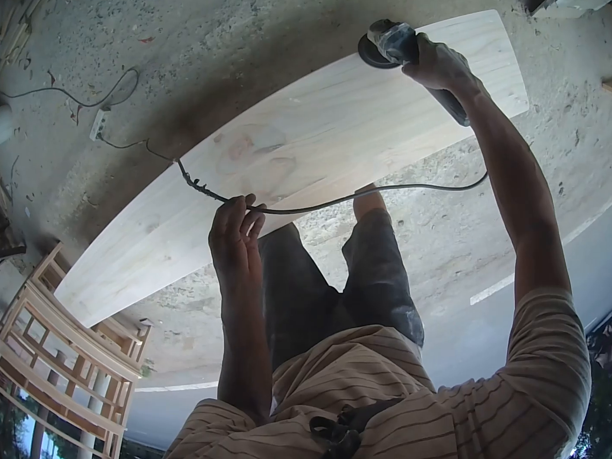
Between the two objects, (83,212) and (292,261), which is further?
(83,212)

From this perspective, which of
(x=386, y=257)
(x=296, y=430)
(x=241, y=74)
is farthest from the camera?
(x=241, y=74)

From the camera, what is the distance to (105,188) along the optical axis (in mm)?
1087

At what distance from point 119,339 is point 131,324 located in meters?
0.480

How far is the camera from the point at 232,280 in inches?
13.96

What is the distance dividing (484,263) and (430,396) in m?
1.639

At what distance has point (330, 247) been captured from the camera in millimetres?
1362

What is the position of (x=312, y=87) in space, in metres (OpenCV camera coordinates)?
(0.012, -0.313, 0.527)

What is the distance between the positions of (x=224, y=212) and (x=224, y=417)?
0.297 metres

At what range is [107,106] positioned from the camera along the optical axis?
860mm

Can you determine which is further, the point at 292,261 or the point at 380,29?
the point at 292,261

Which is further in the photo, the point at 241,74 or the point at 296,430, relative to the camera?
the point at 241,74

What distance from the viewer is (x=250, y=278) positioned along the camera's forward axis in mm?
368

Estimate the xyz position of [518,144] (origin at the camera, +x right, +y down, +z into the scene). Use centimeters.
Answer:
(27.5, -11.0, 24.8)

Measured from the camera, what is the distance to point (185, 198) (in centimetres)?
66.8

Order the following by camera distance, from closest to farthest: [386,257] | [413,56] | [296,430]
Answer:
1. [296,430]
2. [413,56]
3. [386,257]

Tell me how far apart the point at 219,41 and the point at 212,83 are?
0.571 feet

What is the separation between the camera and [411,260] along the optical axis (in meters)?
1.434

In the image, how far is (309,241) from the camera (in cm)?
131.3

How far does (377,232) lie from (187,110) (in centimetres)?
86.9

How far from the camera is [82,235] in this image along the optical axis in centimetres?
128.2

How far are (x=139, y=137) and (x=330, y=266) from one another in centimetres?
116.9

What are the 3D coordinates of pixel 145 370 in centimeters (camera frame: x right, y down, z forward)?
(-192.1, 167.3, 238.9)
